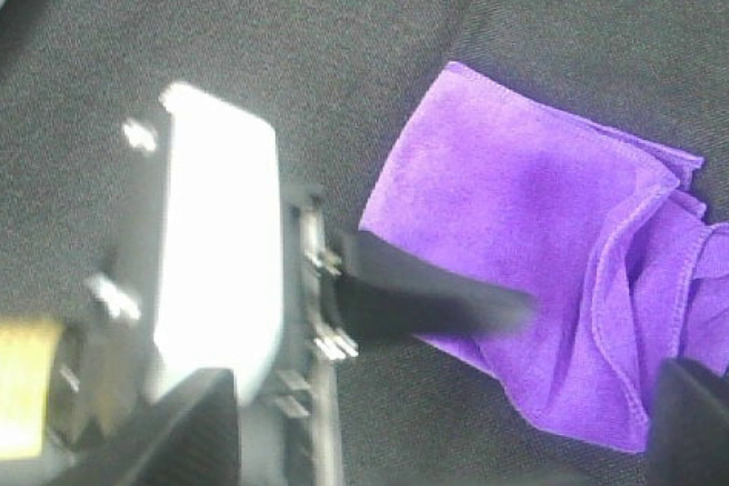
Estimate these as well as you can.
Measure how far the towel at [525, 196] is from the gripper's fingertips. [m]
Approx. 0.264 metres.
